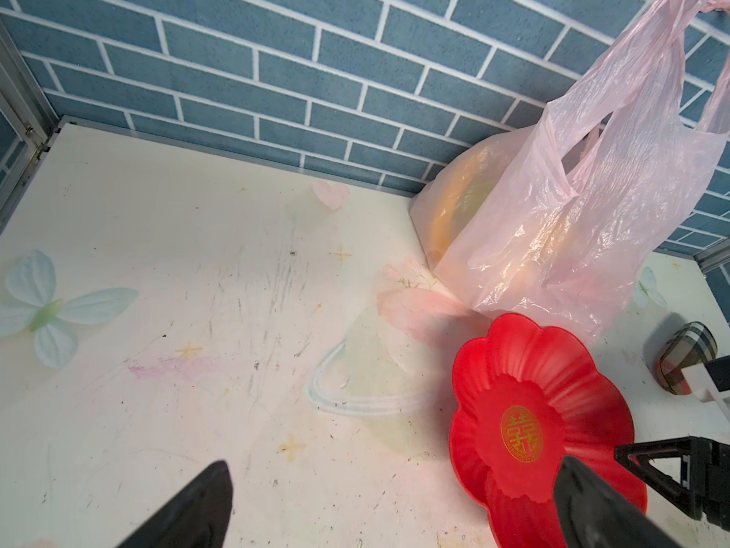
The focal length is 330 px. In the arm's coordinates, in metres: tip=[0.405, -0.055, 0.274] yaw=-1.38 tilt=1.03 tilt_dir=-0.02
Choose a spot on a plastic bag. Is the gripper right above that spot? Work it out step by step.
Plastic bag: pixel (596, 189)
Spot straight below the gripper: (295, 481)
Error right in the image: about 0.281 m
Error up in the image: about 0.265 m
Image right, in the arm's axes = (cos(yaw), sin(yaw)) = (cos(-1.38), sin(-1.38)) = (0.190, -0.982)
Image up, in the arm's axes = (-sin(yaw), cos(yaw)) = (0.982, 0.190)
Move = error right * image right + error up * image up = 0.281 * (0.190, -0.982) + 0.265 * (0.982, 0.190) = (0.314, -0.226) m
New position = tip + move = (0.405, -0.055) + (0.314, -0.226) = (0.719, -0.281) m
Length of the move = sqrt(0.314^2 + (-0.226)^2) = 0.387 m
Lined up (within 0.02 m)? 0.387 >= 0.02, so no
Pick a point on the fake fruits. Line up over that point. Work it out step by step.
Fake fruits: pixel (459, 199)
Spot straight below the gripper: (295, 481)
Error right in the image: about 0.160 m
Error up in the image: about 0.297 m
Image right, in the arm's axes = (cos(yaw), sin(yaw)) = (cos(-1.38), sin(-1.38)) = (0.190, -0.982)
Image up, in the arm's axes = (-sin(yaw), cos(yaw)) = (0.982, 0.190)
Move = error right * image right + error up * image up = 0.160 * (0.190, -0.982) + 0.297 * (0.982, 0.190) = (0.322, -0.101) m
New position = tip + move = (0.405, -0.055) + (0.322, -0.101) = (0.727, -0.156) m
Length of the move = sqrt(0.322^2 + (-0.101)^2) = 0.337 m
Lined up before moving (within 0.02 m)? 0.337 >= 0.02, so no
